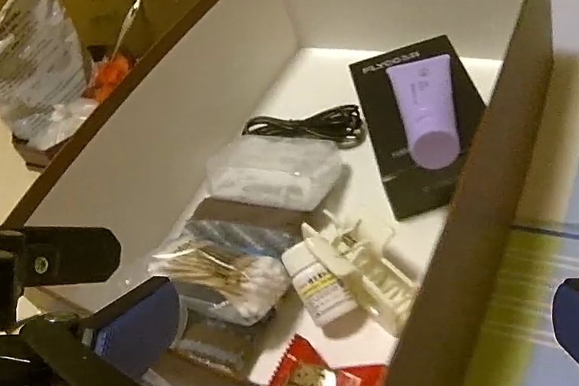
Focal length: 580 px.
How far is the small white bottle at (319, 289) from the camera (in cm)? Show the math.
Actual span: about 4.8 cm
Endpoints: (291, 247), (339, 318)
Apparent span = sqrt((339 - 291)^2 + (318 - 247)^2) = 86 px
Distance from the camera = focal length * actual span / apparent span = 580 * 4.8 / 86 = 32.4 cm
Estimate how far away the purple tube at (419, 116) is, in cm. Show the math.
Actual span: about 3.0 cm
Endpoints: (402, 120), (453, 109)
Apparent span = sqrt((453 - 402)^2 + (120 - 109)^2) = 52 px
Distance from the camera = focal length * actual span / apparent span = 580 * 3.0 / 52 = 33.5 cm
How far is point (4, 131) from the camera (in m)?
1.145
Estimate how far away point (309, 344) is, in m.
0.305
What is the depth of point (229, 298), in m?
0.305
